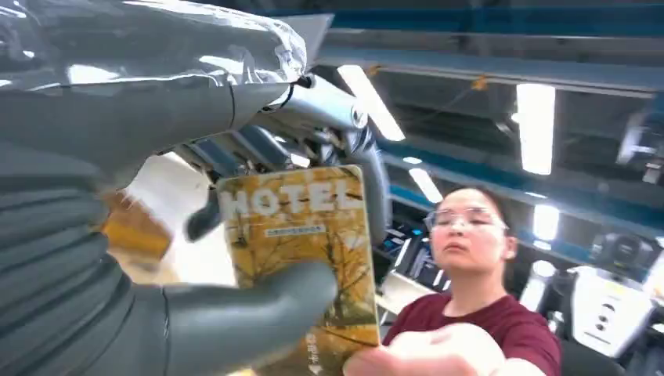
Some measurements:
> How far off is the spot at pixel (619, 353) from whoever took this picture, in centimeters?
138.5 centimeters
